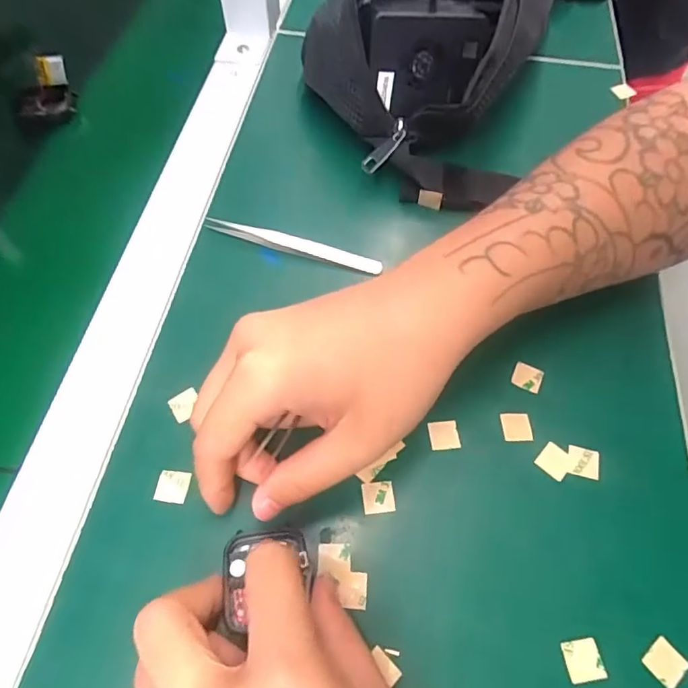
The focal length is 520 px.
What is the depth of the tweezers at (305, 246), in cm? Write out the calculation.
Opposite edges: (204, 221), (383, 269)
True span across the view ≈ 11.7 cm
Apparent span = √((383 - 204)² + (269 - 221)²) = 185 px
Distance from the camera = focal length · true span / apparent span = 520 · 11.7 / 185 = 32.9 cm
